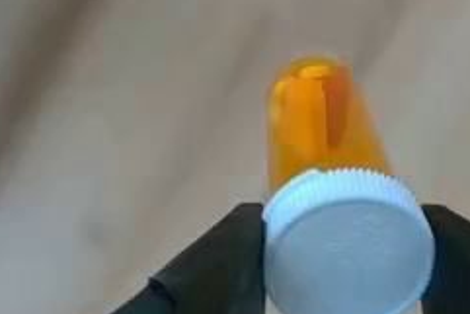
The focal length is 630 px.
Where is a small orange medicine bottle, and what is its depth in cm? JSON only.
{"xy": [350, 236], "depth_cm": 9.6}
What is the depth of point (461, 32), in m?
0.259
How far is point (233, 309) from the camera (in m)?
0.071
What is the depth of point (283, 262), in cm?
9.7
